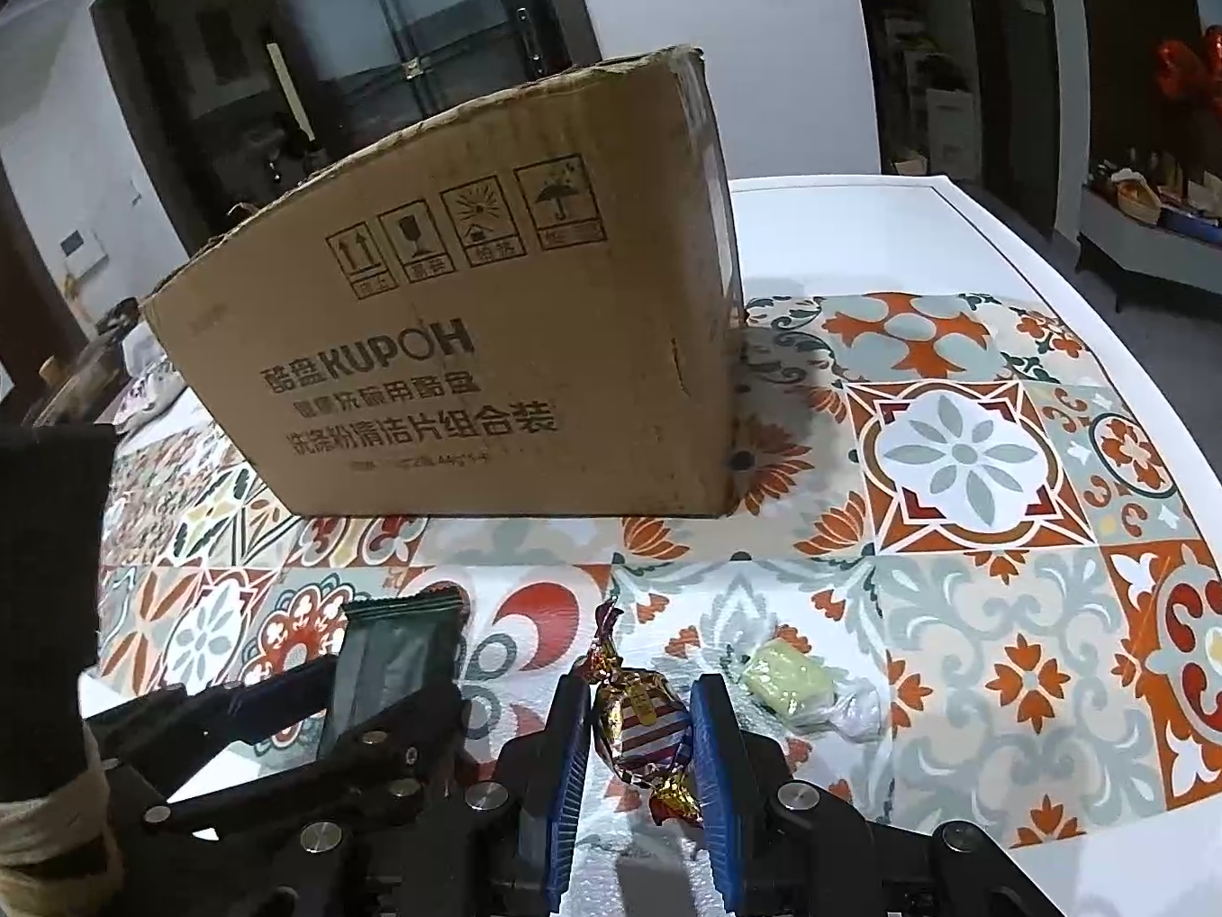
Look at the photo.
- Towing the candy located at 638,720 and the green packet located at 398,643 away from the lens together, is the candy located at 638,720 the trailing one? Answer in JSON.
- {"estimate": "yes"}
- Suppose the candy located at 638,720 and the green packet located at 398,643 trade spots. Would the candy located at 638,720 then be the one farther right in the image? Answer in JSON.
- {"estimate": "no"}
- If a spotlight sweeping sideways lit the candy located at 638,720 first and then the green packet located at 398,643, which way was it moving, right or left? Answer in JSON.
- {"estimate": "left"}
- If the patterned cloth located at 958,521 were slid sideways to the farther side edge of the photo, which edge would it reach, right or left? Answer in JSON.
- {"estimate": "left"}
